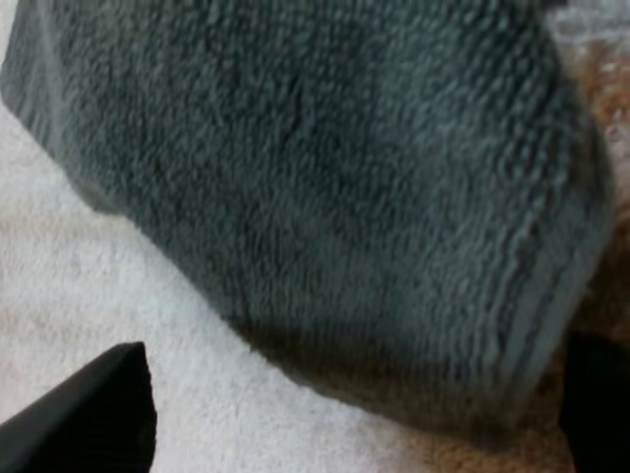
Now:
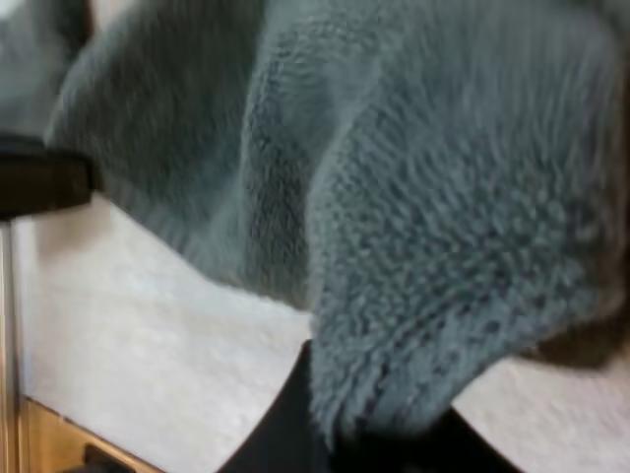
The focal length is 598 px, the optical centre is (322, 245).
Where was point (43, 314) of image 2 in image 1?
out of view
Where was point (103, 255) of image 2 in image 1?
out of view
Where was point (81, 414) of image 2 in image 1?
out of view
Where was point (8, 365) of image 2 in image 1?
out of view
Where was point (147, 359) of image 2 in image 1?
out of view
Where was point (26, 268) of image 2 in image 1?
out of view
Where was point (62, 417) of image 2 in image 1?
out of view
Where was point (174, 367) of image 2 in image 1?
out of view
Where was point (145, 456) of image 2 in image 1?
out of view
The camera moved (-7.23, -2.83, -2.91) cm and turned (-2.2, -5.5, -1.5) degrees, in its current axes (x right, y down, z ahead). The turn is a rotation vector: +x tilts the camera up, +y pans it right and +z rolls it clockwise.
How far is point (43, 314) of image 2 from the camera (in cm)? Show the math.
In image 1: out of view, so can't triangulate
Estimated depth ≈ 51.8 cm
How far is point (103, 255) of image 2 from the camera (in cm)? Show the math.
In image 1: out of view, so can't triangulate
Estimated depth ≈ 44.0 cm
